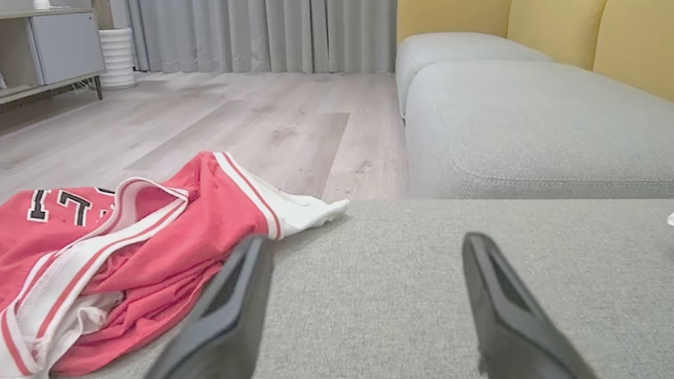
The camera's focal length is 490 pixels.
How far into the scene is pixel (13, 32), counting from the camera?
A: 73 centimeters B: 233 centimeters C: 130 centimeters
Answer: B
camera to pixel (484, 22) distance pls
A: 272 centimeters B: 75 centimeters C: 142 centimeters
Answer: A
What depth does the camera see pixel (138, 65) at?
A: 1000 centimeters B: 621 centimeters C: 240 centimeters D: 386 centimeters
Answer: D
Can you tell if pixel (307, 87) is more than 200 centimeters away from the camera?
A: Yes B: No
Answer: A
What is the distance between the camera and pixel (636, 217)?
A: 21 centimeters B: 14 centimeters C: 29 centimeters D: 41 centimeters
Answer: D
Are the camera and pixel (232, 19) less than 270 centimeters apart?
A: No B: Yes
Answer: A
Estimate the distance between the camera and pixel (158, 136).
A: 420 centimeters B: 215 centimeters
Answer: B
